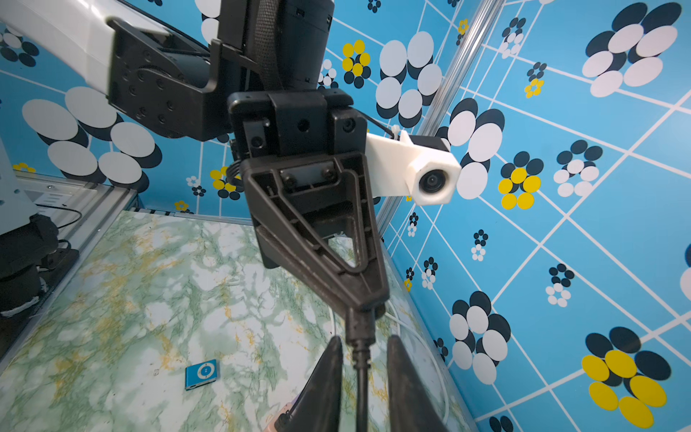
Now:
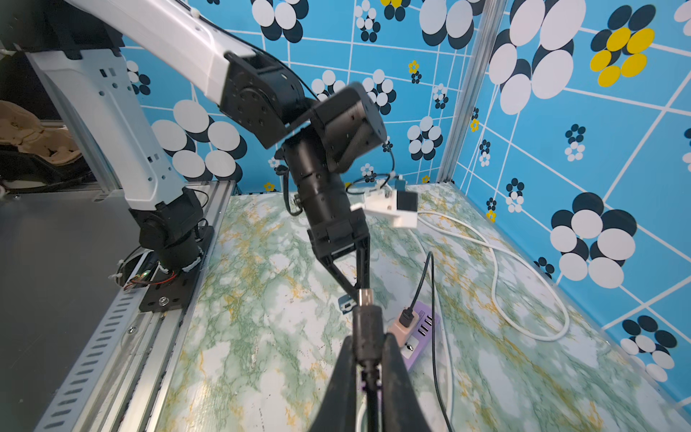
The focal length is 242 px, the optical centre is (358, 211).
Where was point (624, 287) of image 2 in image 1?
[495, 386]
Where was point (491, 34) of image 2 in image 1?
[435, 125]
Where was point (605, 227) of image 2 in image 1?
[489, 327]
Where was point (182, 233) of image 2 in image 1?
[11, 271]
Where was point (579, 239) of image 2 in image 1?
[470, 331]
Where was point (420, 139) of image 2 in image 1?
hidden
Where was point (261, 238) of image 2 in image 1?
[144, 276]
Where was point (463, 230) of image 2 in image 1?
hidden
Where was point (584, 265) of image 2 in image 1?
[470, 357]
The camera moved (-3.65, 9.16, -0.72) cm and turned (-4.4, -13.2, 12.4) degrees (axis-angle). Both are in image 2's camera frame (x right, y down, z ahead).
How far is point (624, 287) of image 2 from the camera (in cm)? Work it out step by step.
In image 1: (495, 386)
Lens distortion: small, but non-square pixels can throw off triangulation
Depth by eye ≈ 44.2 cm
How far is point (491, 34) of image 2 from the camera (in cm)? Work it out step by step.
In image 1: (435, 125)
Lens distortion: small, but non-square pixels can throw off triangulation
Depth by eye ≈ 66.6 cm
